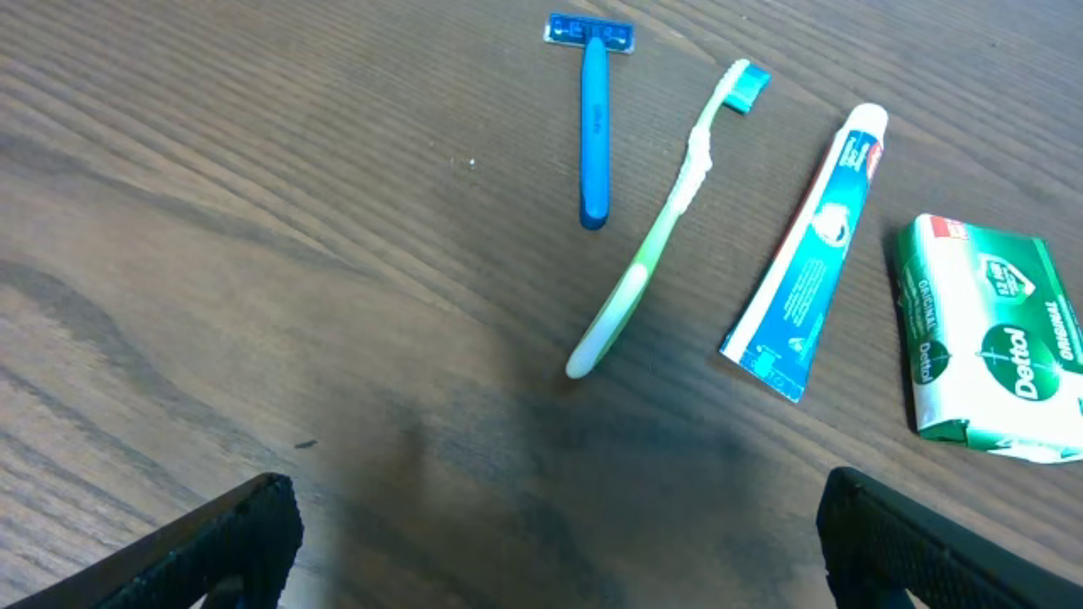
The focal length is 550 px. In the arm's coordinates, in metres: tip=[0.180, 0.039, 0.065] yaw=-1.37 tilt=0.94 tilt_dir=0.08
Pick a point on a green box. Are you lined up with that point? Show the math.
Green box: pixel (990, 323)
Spot straight below the gripper: (500, 535)
Error right in the picture ≈ 0.165 m
Error up in the picture ≈ 0.068 m
Picture right, in the arm's axes = (cos(yaw), sin(yaw)) = (cos(-1.37), sin(-1.37)) = (0.199, -0.980)
Picture up, in the arm's axes = (-sin(yaw), cos(yaw)) = (0.980, 0.199)
Move = error right × picture right + error up × picture up = 0.165 × (0.199, -0.980) + 0.068 × (0.980, 0.199) = (0.099, -0.148) m
Target = tip + move = (0.180, 0.039) + (0.099, -0.148) = (0.279, -0.109) m
Length of the move = √(0.099² + (-0.148)²) = 0.178 m
Lined up (within 0.02 m)? 0.178 ≥ 0.02, so no
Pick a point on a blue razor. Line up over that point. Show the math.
Blue razor: pixel (588, 32)
Spot straight below the gripper: (500, 535)
Error right in the picture ≈ 0.030 m
Error up in the picture ≈ 0.217 m
Picture right, in the arm's axes = (cos(yaw), sin(yaw)) = (cos(-1.37), sin(-1.37)) = (0.199, -0.980)
Picture up, in the arm's axes = (-sin(yaw), cos(yaw)) = (0.980, 0.199)
Move = error right × picture right + error up × picture up = 0.030 × (0.199, -0.980) + 0.217 × (0.980, 0.199) = (0.219, 0.014) m
Target = tip + move = (0.180, 0.039) + (0.219, 0.014) = (0.399, 0.053) m
Length of the move = √(0.219² + 0.014²) = 0.219 m
Lined up already (within 0.02 m)? 0.219 ≥ 0.02, so no
